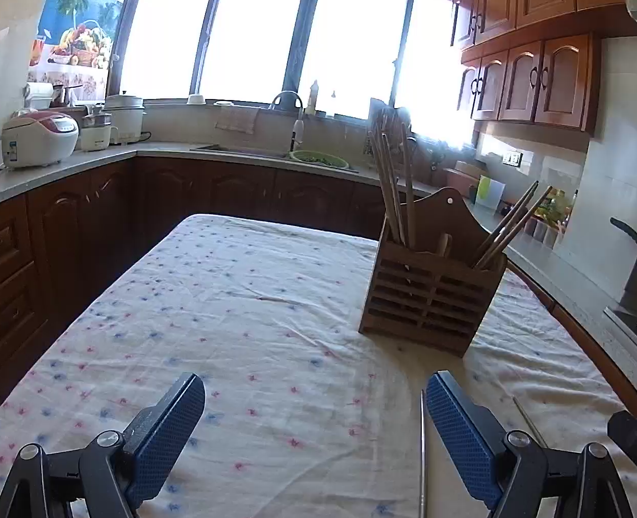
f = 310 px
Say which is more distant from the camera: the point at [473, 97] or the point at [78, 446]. the point at [473, 97]
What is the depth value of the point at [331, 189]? 1379 mm
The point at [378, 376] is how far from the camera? 295 mm
